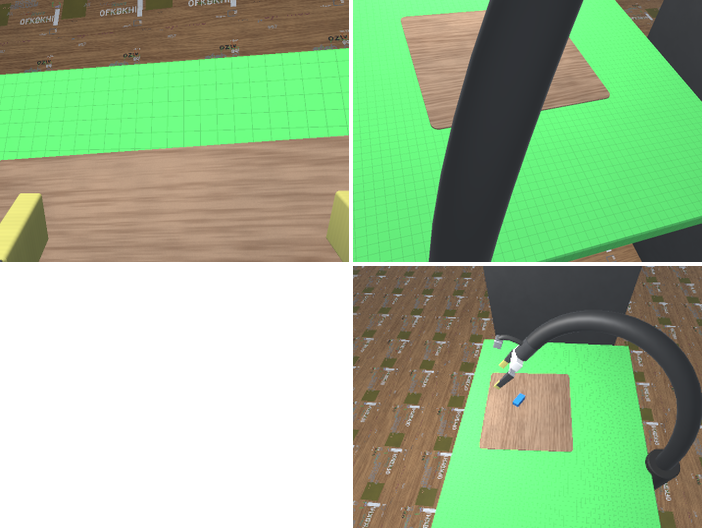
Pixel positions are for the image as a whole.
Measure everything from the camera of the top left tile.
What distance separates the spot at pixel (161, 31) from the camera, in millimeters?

1236 mm.

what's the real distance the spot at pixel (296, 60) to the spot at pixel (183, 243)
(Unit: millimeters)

153 mm.

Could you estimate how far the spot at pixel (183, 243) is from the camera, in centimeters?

22.6 cm.

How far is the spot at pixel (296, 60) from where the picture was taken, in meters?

0.256 m.

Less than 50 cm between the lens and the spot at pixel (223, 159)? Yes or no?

Yes.

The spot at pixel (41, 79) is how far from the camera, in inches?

11.2 in.

